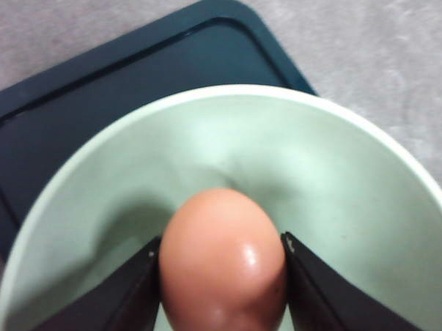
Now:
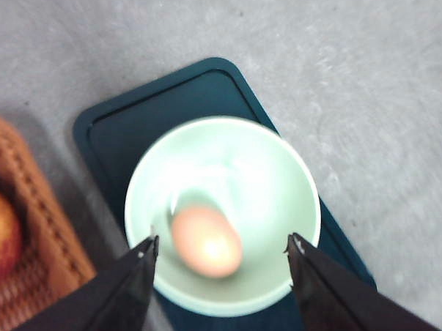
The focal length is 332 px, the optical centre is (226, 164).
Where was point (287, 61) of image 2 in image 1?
[339, 3]
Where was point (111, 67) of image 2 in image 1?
[33, 25]
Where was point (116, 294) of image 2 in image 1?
on the gripper
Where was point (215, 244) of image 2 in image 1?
out of view
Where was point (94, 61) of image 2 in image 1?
[1, 17]
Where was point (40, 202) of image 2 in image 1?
out of view
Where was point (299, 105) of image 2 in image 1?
[367, 76]
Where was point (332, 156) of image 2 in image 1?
[434, 161]
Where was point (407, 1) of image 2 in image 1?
out of view
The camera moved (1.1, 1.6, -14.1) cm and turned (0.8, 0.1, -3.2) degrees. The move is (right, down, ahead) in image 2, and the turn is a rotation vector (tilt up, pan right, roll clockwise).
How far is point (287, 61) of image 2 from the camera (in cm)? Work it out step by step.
In image 1: (339, 3)
Lens distortion: small
With the camera's turn undone = (339, 3) rotated by (-0.8, -0.1, 3.2) degrees = (346, 15)
Shift in x = 346 - 287 = 59 px
Pixels from centre = 346 - 226 = 120 px
Depth = (focal length * move right - pixels from centre * move ahead) / shift = (332 * 1.1 - 120 * (-14.1)) / 59 = (365.2 - (-1692)) / 59 = 2057.2 / 59 = 34.9 cm
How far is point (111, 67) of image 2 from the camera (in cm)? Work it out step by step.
In image 1: (33, 25)
Lens distortion: small
With the camera's turn undone = (33, 25) rotated by (-0.8, -0.1, 3.2) degrees = (41, 20)
Shift in x = 41 - 111 = -70 px
Pixels from centre = 41 - 226 = -185 px
Depth = (focal length * move right - pixels from centre * move ahead) / shift = (332 * 1.1 - (-185) * (-14.1)) / (-70) = (365.2 - 2608.5) / (-70) = -2243.3 / (-70) = 32.0 cm
